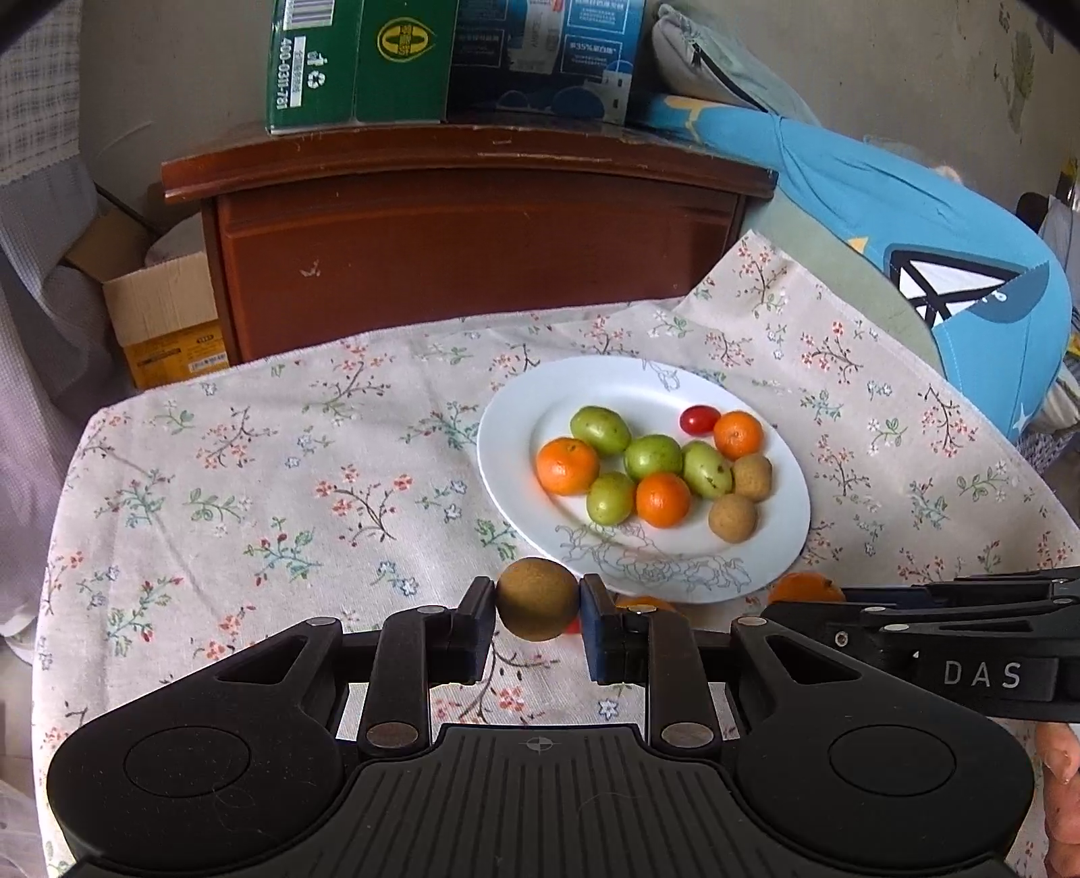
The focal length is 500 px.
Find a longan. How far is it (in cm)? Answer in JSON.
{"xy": [538, 597], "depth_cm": 13.9}
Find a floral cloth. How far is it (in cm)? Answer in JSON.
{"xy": [269, 487], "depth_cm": 25.4}
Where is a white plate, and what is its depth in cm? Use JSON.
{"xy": [540, 399], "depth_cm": 32.2}
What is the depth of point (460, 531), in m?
0.247
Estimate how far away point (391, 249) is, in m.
0.318
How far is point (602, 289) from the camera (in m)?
0.419
